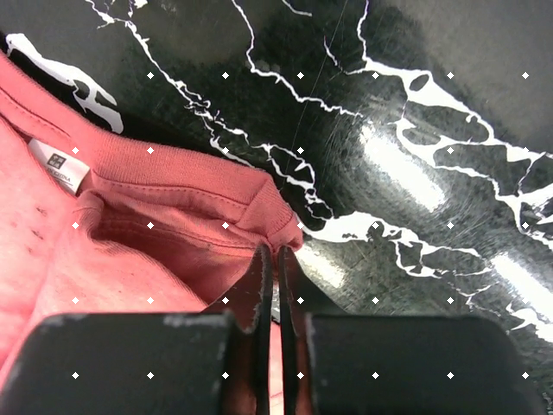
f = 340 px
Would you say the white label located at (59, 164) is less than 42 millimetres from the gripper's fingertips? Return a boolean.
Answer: false
